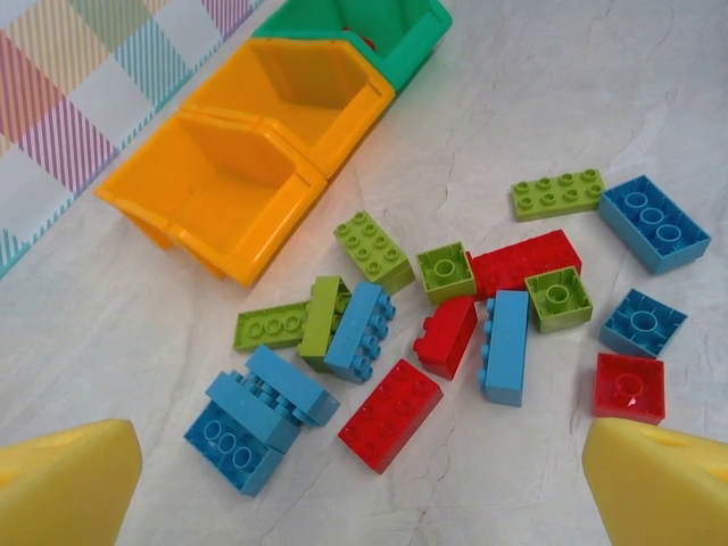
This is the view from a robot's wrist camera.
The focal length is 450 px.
Pushing the blue brick @ column 506, row 329 away from the blue lego @ column 658, row 232: right or left, camera view?
a. right b. left
b
A list of the two items meant to run from left to right was accidentally written right to left. Which item heads that mistaken list, the blue lego @ column 658, row 232 or the blue brick @ column 506, row 329?
a. the blue brick b. the blue lego
b
Which half of the picture (left or right) would you mask so that the lime brick @ column 575, row 192 stays visible?
a. right b. left
b
If this photo were turned upside down, which would then appear higher in it: the lime brick @ column 575, row 192 or the blue brick @ column 506, row 329?
a. the blue brick b. the lime brick
a
